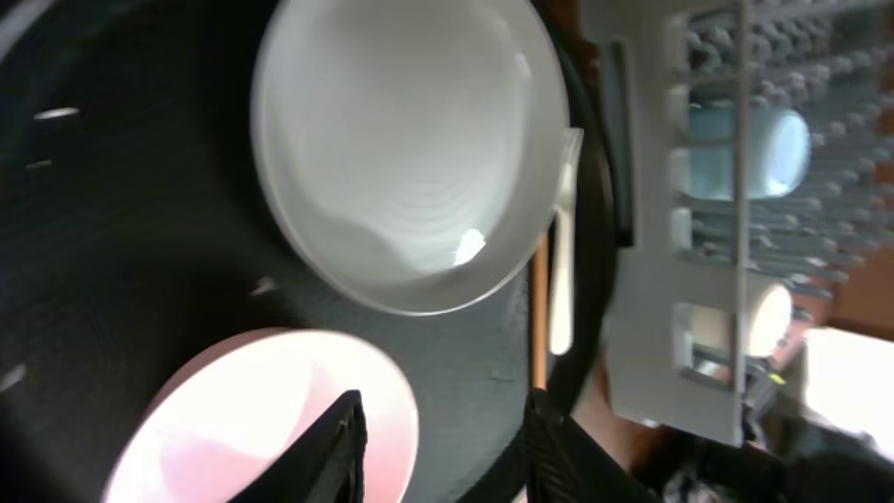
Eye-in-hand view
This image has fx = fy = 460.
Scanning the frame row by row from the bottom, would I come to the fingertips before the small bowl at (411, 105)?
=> yes
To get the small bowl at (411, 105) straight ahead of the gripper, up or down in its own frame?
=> up
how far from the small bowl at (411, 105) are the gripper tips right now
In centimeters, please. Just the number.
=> 18.2
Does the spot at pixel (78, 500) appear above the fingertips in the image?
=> no
